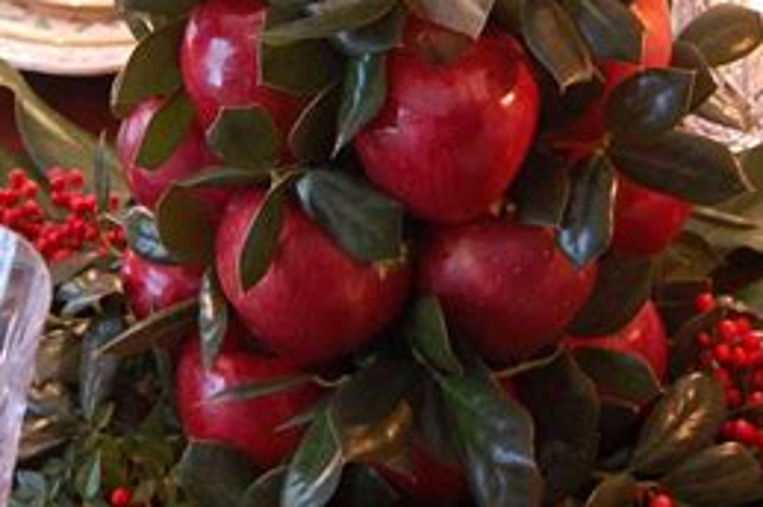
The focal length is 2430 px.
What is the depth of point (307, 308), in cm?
87.3
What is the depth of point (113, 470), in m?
0.923
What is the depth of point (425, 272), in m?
0.894
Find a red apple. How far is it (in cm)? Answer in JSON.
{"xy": [452, 122], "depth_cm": 85.5}
